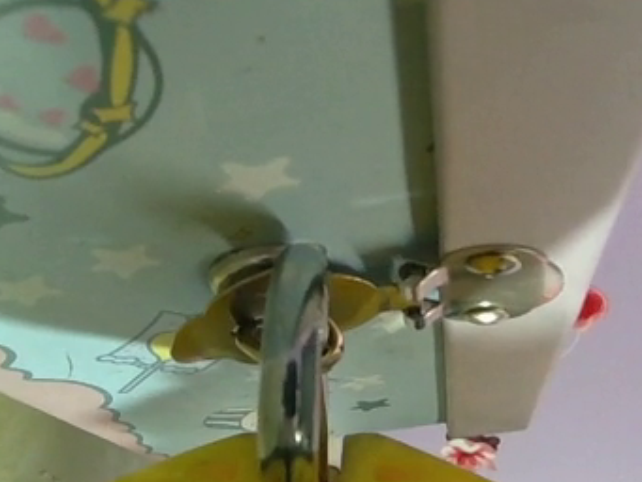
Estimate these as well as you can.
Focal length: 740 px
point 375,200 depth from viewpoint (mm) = 73
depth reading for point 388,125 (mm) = 63
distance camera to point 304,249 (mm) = 81
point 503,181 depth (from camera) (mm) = 68
